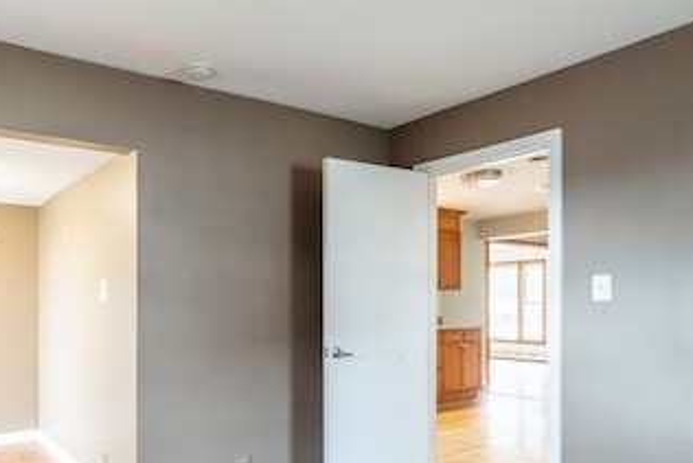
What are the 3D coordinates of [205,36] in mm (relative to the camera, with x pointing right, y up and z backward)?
(-676, 883, -2664)

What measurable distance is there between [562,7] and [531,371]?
8.56 metres

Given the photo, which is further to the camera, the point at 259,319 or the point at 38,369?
the point at 38,369

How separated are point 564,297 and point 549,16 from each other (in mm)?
1353

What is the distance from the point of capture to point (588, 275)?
123 inches

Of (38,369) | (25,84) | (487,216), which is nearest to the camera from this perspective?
(25,84)

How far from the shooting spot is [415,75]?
3.33 meters

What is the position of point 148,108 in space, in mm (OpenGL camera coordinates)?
(-1091, 654, -3014)

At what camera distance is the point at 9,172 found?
367 centimetres

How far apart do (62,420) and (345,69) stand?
3307mm

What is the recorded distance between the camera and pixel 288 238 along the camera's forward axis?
3.59 m

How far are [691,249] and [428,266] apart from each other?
1.46 m

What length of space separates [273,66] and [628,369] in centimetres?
230

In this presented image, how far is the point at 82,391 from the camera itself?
3.61 m

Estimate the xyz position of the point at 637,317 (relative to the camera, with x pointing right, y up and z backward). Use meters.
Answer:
(1.32, -0.43, -2.95)

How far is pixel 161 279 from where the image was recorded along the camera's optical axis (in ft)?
9.74

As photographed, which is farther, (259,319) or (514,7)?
(259,319)

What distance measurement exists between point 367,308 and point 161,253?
131cm

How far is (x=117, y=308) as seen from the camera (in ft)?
10.2

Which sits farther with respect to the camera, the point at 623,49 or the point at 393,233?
the point at 393,233

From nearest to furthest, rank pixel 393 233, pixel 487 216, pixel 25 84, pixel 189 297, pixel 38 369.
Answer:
1. pixel 25 84
2. pixel 189 297
3. pixel 393 233
4. pixel 38 369
5. pixel 487 216

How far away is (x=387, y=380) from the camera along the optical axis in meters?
3.59

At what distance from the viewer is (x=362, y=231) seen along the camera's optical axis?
3.58 meters
